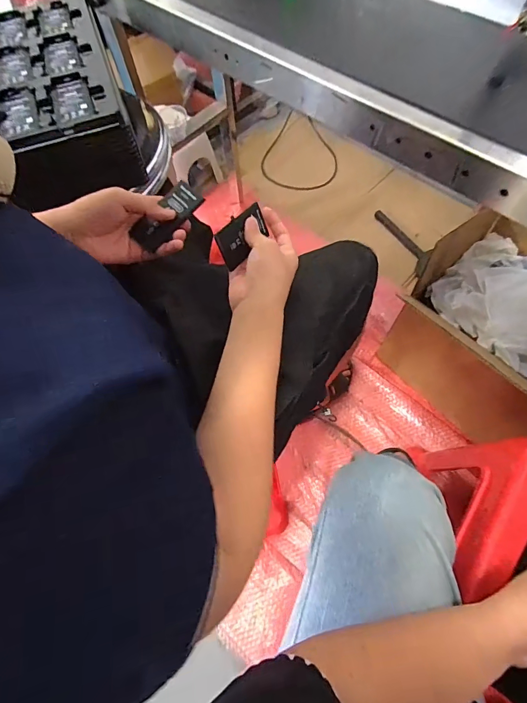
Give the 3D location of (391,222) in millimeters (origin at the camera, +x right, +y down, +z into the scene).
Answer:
(430, -432, 1265)

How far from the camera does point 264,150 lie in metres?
1.407

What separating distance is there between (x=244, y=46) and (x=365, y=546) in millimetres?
600

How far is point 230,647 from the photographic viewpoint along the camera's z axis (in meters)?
0.813

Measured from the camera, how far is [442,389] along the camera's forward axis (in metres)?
0.922

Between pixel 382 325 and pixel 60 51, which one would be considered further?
pixel 382 325

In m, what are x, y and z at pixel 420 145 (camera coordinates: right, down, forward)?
(0.169, -0.222, 0.406)

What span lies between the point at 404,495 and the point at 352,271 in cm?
31.9

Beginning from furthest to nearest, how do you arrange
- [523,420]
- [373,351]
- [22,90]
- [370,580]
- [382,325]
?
[382,325], [373,351], [523,420], [22,90], [370,580]

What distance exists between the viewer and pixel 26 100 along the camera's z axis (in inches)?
17.29

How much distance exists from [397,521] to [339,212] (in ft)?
3.936

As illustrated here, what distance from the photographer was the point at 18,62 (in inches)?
18.89

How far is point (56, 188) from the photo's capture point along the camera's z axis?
47.2cm

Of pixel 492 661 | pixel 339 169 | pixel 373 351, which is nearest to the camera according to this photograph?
pixel 492 661

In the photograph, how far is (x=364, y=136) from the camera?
0.441 metres

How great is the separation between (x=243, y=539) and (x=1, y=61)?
0.637 meters

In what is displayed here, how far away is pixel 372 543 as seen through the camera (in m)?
0.388

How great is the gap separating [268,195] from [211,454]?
129.7 centimetres

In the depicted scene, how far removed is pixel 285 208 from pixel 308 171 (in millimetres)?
154

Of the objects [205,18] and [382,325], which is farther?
[382,325]

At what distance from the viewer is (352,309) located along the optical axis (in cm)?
54.6

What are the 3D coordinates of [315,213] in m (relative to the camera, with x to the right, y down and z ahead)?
(0.193, -0.509, 1.393)

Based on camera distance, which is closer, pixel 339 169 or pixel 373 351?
pixel 373 351
